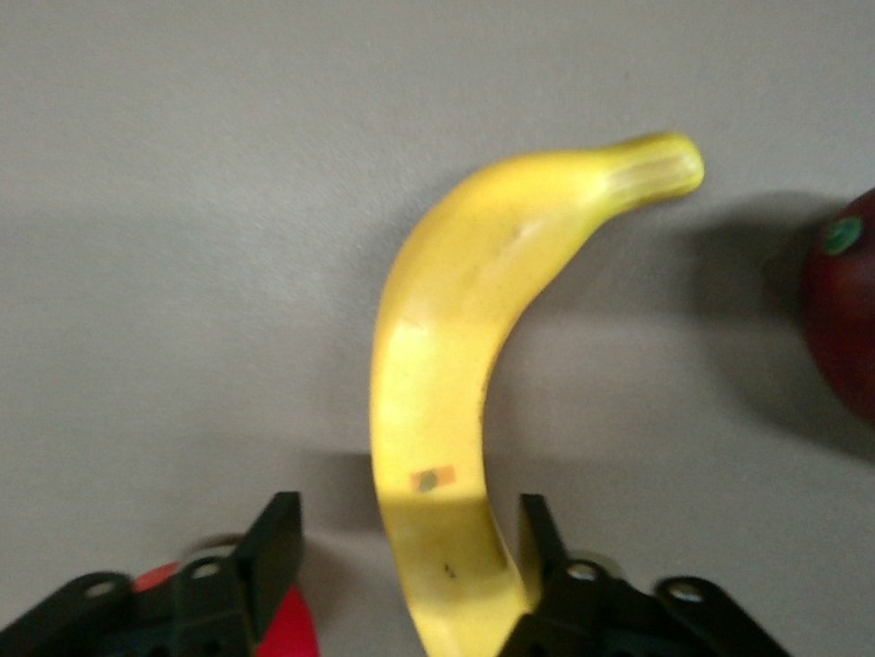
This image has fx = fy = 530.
Determine whether the banana at pixel (506, 232) is positioned to the right of the gripper in the frame.
Answer: yes
Would the gripper have to move left or right to meet the red apple at pixel (840, 263)?
Answer: right
